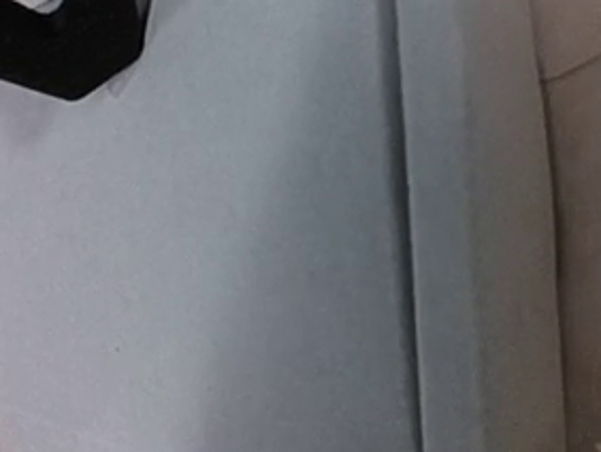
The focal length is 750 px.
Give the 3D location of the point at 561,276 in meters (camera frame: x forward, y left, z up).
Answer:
(0.097, -0.035, -0.007)

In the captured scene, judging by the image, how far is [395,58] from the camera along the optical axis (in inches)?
3.27

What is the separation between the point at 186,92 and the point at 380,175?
0.036 meters

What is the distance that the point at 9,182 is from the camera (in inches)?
5.67

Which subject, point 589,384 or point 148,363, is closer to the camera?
point 589,384

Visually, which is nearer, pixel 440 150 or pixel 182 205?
pixel 440 150

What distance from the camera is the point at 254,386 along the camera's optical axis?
0.101 m

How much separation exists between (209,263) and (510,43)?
50mm

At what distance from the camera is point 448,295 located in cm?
8.0

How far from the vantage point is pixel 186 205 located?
10.7 centimetres

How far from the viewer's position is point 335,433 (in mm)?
93

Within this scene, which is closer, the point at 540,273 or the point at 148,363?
the point at 540,273

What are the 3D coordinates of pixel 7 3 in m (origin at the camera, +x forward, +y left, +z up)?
(0.099, 0.042, 0.030)

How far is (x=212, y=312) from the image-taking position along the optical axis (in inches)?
4.15

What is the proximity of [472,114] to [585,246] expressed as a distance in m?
0.029

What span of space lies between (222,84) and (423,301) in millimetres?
41

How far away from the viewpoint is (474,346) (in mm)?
79

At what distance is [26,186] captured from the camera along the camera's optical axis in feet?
0.456

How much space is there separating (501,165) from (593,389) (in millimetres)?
36

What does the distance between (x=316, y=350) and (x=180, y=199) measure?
3.1cm

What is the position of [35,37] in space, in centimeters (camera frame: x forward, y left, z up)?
(10.2, 3.9, 2.6)
